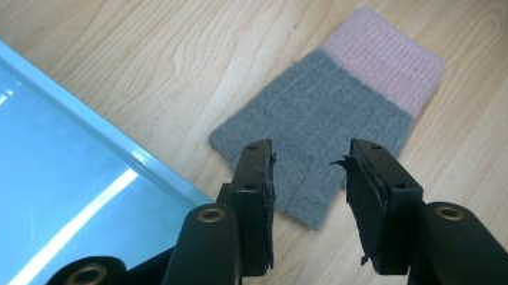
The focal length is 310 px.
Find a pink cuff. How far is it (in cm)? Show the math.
Location: (394, 66)
Opposite edges: (339, 26), (431, 91)
Span in pixels = √((431 − 339)² + (91 − 26)²) = 113 px
Real span ≈ 8.1 cm
Distance from the camera = focal length × real span / span in pixels = 310 × 8.1 / 113 = 22.2 cm
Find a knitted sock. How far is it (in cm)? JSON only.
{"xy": [352, 93], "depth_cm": 21.5}
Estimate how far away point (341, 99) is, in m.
0.21
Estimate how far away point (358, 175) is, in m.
0.10
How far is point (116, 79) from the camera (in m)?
0.21
